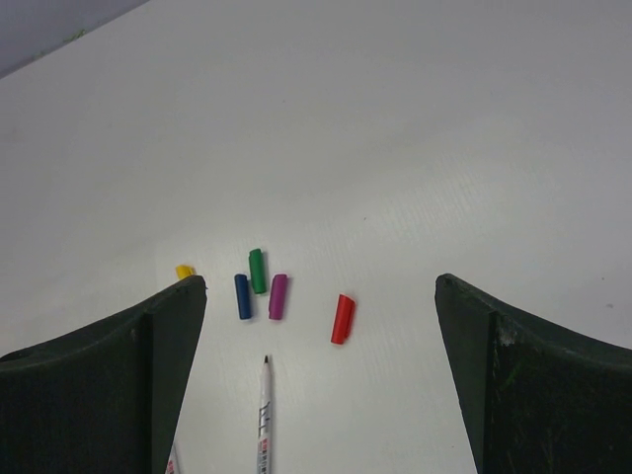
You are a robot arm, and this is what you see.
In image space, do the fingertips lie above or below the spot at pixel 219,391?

above

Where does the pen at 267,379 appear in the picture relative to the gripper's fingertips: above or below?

below

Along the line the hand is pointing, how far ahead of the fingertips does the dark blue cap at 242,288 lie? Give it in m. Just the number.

0.111

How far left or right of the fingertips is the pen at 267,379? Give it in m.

left by 0.047

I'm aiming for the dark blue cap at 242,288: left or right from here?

left

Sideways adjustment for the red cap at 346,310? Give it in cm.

right by 2.1

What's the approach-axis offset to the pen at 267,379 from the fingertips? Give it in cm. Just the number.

3.7

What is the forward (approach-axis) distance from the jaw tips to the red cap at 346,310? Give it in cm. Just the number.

8.0

